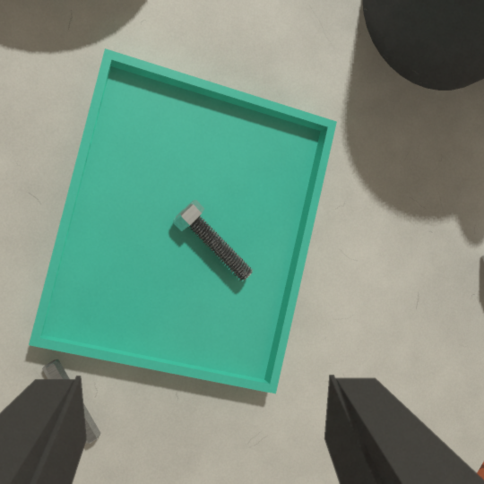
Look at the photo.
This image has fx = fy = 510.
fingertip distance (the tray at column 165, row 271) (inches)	5.3
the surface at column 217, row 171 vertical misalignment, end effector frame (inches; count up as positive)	+0.7
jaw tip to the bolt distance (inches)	5.2
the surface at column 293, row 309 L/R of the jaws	right
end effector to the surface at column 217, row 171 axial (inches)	5.9
